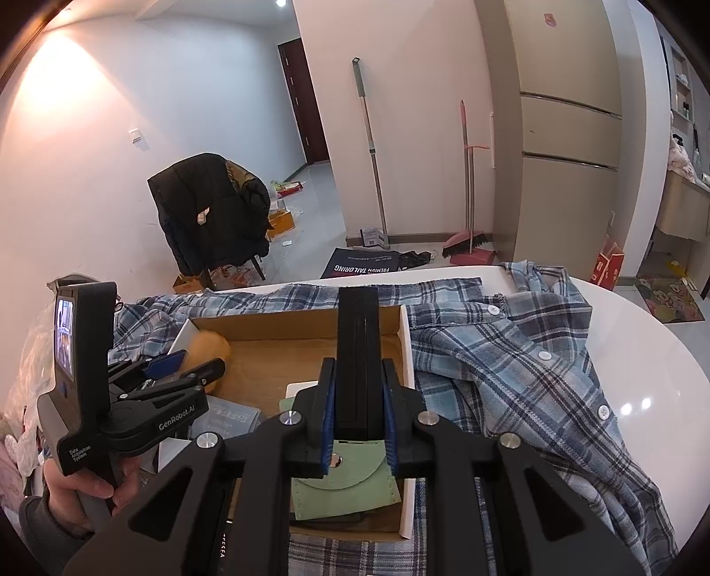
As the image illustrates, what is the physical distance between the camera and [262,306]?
32.3 cm

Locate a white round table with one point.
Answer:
[644, 354]

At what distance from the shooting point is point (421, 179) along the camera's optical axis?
4.655ft

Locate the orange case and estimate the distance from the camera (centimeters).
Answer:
(209, 350), 25.2 centimeters

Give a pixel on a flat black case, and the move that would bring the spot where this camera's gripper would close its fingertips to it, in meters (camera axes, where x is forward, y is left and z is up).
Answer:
(357, 332), offset (-0.013, -0.001, 0.021)

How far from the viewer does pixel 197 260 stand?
1.378 m

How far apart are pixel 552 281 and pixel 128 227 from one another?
2.052 meters

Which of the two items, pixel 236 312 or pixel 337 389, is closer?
pixel 337 389

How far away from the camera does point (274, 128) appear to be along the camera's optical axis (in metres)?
3.020

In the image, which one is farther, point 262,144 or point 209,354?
point 262,144

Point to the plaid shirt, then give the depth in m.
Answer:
(510,354), 0.203 m

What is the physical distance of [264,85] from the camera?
2640 mm

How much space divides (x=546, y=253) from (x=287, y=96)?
4.068 metres

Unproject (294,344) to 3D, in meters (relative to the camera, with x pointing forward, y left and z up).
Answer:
(0.271, 0.060, -0.049)

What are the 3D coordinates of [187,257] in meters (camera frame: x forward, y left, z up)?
(1.337, 0.948, 0.222)

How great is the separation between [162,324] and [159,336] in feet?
0.068

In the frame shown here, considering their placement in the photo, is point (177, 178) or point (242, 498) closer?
point (242, 498)

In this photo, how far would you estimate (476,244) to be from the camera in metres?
1.427

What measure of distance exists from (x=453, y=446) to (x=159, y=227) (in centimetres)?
216.0

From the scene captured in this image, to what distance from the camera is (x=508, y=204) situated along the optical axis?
112.3 cm

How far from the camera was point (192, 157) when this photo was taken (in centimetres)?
111.0
